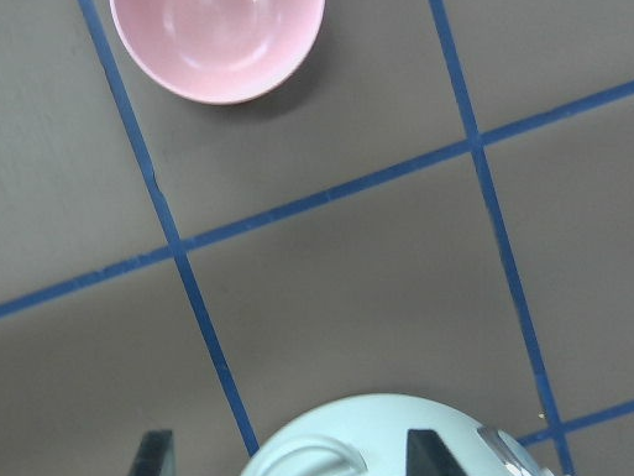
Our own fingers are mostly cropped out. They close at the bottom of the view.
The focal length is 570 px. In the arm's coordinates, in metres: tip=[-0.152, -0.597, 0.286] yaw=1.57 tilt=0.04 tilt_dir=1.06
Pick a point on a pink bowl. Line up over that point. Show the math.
Pink bowl: pixel (218, 27)
Where the gripper would land: (247, 282)
Offset right in the image ~ -0.020 m
Offset up in the image ~ 0.185 m
Image right, in the arm's axes = (cos(yaw), sin(yaw)) = (cos(1.57), sin(1.57)) = (0.001, 1.000)
Image up, in the arm's axes = (-sin(yaw), cos(yaw)) = (-1.000, 0.001)
Move = offset right * image right + offset up * image up = -0.020 * (0.001, 1.000) + 0.185 * (-1.000, 0.001) = (-0.185, -0.020) m
Target = tip + move = (-0.152, -0.597) + (-0.185, -0.020) = (-0.337, -0.617) m
Length of the move = sqrt((-0.185)**2 + (-0.020)**2) = 0.186 m
Lined up already (within 0.02 m)? 0.186 >= 0.02, so no
